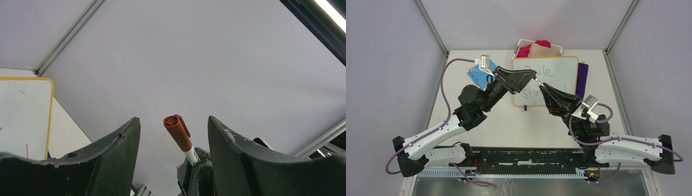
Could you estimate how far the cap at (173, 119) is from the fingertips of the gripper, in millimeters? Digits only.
21
